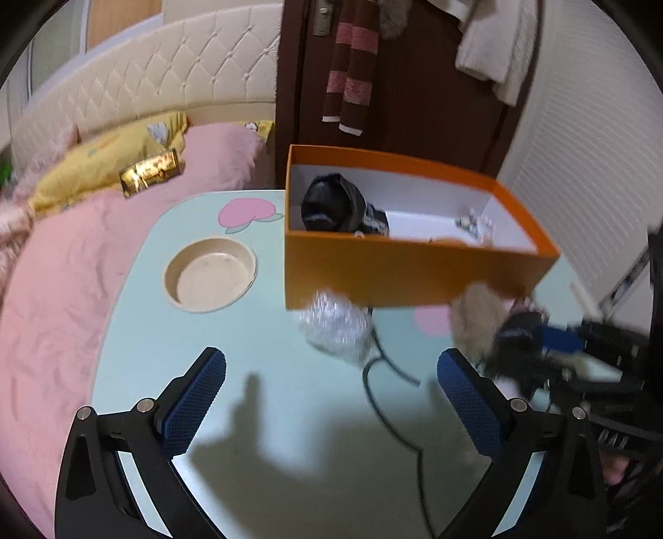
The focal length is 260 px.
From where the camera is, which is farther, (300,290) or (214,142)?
(214,142)

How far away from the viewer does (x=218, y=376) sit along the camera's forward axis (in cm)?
9.5

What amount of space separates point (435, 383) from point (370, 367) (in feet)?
0.150

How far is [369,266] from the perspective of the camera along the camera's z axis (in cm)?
13.8

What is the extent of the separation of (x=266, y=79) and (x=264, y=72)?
23 millimetres

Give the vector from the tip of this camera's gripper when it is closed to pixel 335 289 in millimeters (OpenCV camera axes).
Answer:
(4, -28, 23)

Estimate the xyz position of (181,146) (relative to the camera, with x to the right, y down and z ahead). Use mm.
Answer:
(-389, -344, 526)

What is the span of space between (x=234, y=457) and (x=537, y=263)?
25.1cm

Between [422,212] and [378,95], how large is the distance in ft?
1.801

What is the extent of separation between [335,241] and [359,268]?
25 mm

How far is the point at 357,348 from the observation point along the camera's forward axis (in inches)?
5.55

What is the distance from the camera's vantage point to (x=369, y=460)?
0.368ft

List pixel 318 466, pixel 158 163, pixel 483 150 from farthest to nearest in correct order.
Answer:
1. pixel 483 150
2. pixel 158 163
3. pixel 318 466

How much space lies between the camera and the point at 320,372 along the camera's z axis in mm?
146

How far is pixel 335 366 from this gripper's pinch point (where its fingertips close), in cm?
2.8

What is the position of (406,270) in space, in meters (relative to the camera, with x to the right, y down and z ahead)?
(0.045, -0.004, 0.144)

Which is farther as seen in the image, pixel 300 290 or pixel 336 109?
pixel 336 109

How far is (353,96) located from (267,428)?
2.190 feet

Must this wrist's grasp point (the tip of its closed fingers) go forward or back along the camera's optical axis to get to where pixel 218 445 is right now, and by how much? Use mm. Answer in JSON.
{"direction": "back", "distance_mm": 23}

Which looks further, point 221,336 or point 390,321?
point 390,321

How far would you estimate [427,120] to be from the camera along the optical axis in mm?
627

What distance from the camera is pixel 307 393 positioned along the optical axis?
0.448ft

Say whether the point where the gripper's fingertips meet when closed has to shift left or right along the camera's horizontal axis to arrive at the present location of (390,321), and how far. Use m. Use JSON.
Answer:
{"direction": "right", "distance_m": 0.044}

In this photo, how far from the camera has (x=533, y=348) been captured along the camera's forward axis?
113 millimetres

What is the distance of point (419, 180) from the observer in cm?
23.3

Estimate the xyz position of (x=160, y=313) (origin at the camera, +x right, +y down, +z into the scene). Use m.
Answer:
(-0.123, 0.026, 0.156)

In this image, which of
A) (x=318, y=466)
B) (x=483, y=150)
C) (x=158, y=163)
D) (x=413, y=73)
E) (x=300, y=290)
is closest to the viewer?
(x=318, y=466)
